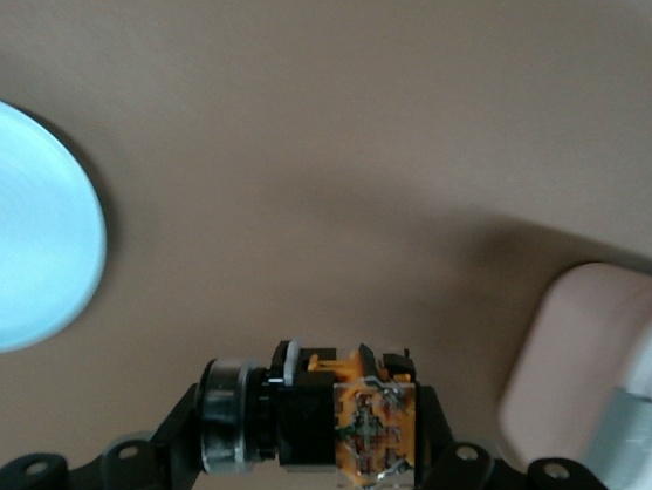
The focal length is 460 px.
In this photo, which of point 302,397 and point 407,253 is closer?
point 302,397

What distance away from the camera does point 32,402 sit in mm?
374

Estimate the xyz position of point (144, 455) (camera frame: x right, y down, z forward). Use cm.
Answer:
(-4.4, 5.2, 11.2)

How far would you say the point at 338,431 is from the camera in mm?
131

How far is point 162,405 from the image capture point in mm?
390

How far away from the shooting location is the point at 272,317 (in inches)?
15.13

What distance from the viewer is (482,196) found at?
38.4cm

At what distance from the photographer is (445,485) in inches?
3.75

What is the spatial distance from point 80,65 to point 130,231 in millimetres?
121

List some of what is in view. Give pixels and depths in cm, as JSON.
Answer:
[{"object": "orange switch", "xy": [348, 413], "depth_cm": 13.0}]

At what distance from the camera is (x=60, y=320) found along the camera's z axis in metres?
0.347

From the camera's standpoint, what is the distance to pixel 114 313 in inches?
14.38

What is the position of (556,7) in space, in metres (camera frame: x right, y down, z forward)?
(0.183, -0.188, 0.353)

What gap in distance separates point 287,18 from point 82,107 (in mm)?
160

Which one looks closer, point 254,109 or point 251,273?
point 254,109

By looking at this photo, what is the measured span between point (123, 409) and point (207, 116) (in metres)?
0.253

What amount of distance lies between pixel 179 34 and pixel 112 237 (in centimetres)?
15.7
